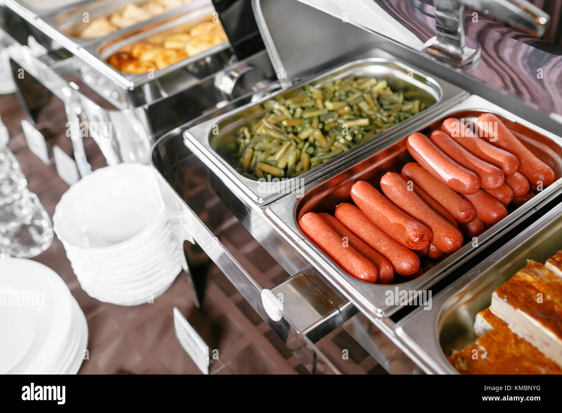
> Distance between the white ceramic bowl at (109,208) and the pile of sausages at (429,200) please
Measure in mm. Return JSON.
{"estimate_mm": 409}
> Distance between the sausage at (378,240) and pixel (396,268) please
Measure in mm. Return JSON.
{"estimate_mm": 34}
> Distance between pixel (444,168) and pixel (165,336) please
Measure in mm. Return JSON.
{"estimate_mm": 380}
